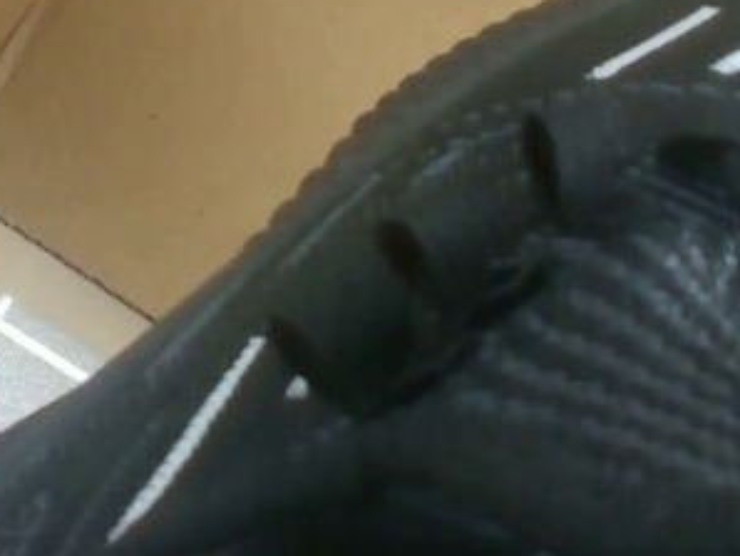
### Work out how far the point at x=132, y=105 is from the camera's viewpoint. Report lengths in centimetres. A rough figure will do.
~38 centimetres

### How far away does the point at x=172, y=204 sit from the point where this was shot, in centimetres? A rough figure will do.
~38 centimetres

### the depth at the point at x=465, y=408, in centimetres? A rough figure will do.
~12 centimetres

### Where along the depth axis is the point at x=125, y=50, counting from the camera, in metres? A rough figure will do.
~0.38 metres

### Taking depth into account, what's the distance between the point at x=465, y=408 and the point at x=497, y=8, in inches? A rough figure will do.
~12 inches

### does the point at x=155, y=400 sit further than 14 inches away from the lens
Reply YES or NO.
NO

